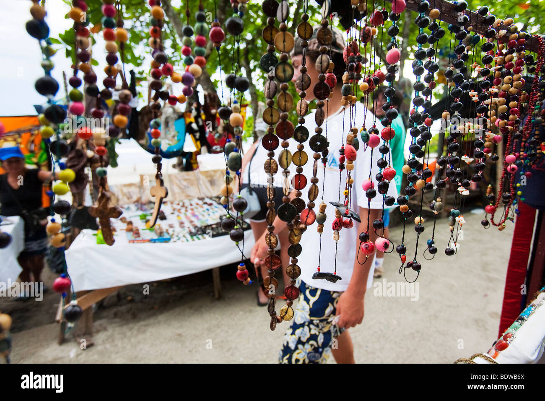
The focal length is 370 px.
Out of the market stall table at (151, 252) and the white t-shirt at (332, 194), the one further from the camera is the market stall table.
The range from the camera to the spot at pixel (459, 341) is 254 cm.
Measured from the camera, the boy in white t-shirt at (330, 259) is 158 cm away.
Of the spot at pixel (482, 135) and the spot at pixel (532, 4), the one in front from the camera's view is the spot at pixel (482, 135).
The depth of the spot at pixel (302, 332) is 165 cm.
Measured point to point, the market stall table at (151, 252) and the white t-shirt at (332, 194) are 175 cm apart.
